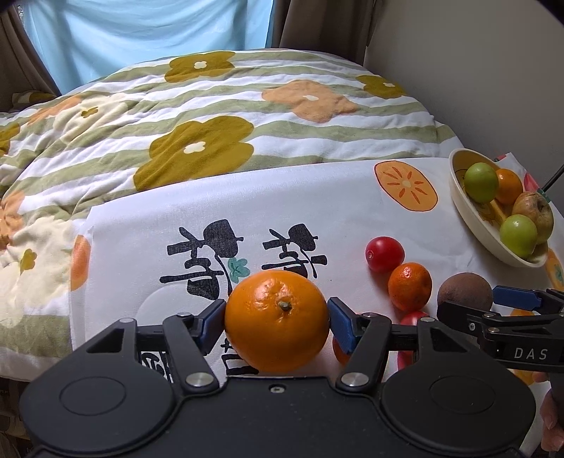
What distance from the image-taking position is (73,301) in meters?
0.15

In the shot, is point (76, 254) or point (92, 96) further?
point (92, 96)

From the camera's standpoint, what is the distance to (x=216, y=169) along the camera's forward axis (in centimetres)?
49.2

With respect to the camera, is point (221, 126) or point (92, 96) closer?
point (221, 126)

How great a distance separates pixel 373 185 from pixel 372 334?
0.22 meters

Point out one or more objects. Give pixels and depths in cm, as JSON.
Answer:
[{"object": "bowl", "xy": [458, 197], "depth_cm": 24.4}]

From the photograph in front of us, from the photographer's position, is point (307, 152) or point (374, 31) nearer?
point (307, 152)

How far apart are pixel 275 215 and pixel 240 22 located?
4.612 ft

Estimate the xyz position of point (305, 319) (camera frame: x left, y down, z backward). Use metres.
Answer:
(-0.014, 0.036, -0.122)

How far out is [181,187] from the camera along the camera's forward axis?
0.793ft

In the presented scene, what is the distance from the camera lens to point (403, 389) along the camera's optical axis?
0.176 ft

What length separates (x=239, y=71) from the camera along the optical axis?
2.578 feet

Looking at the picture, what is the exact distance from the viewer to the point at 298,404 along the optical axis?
5.4cm

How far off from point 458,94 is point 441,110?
0.412ft

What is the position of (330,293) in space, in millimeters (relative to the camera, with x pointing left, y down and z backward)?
(-41, 38, -197)

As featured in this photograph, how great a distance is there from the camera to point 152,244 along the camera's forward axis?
0.20 metres

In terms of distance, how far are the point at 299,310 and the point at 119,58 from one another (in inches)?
58.34

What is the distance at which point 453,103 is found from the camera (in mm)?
796
